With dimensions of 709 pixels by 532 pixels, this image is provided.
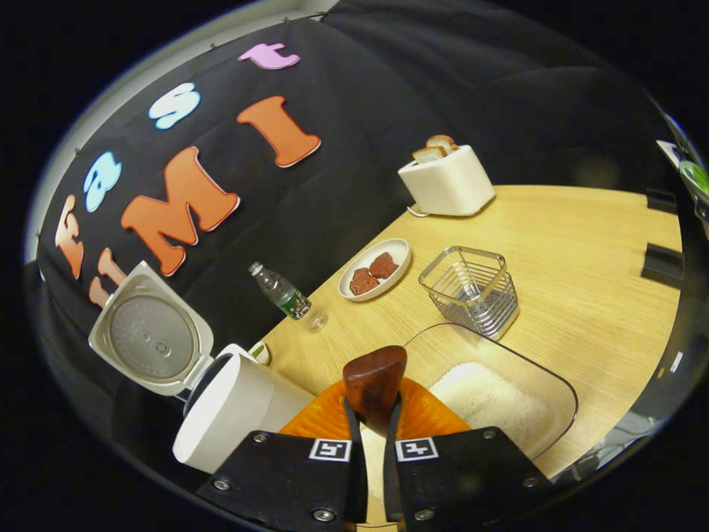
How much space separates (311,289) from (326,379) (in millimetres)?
429

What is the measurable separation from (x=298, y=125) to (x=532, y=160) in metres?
0.770

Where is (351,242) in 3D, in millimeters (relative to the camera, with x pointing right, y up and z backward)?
(-9, 86, -773)

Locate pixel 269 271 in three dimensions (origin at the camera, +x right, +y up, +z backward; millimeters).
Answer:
(-182, -13, -482)

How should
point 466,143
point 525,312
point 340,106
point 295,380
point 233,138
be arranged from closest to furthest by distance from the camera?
1. point 525,312
2. point 295,380
3. point 233,138
4. point 340,106
5. point 466,143

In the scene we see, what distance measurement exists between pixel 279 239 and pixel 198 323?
394 millimetres

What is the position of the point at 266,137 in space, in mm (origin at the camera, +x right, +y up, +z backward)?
(-274, 436, -583)

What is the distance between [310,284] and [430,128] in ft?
2.606

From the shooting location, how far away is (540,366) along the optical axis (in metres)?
0.167

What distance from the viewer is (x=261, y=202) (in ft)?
2.103

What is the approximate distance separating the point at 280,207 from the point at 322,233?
0.161 meters

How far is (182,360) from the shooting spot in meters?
0.328

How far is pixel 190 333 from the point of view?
0.354 metres

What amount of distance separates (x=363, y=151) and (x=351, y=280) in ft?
1.566

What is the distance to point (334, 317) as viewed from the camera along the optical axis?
52.9 centimetres

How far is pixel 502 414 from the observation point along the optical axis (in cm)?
15.3

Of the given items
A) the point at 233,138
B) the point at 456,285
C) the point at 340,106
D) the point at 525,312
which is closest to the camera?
the point at 525,312

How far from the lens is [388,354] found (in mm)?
103

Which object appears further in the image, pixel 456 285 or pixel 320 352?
pixel 320 352

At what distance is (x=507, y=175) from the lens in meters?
0.674

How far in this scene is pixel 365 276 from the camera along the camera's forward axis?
21.56 inches

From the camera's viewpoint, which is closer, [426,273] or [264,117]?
[426,273]

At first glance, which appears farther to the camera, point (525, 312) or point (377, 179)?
point (377, 179)
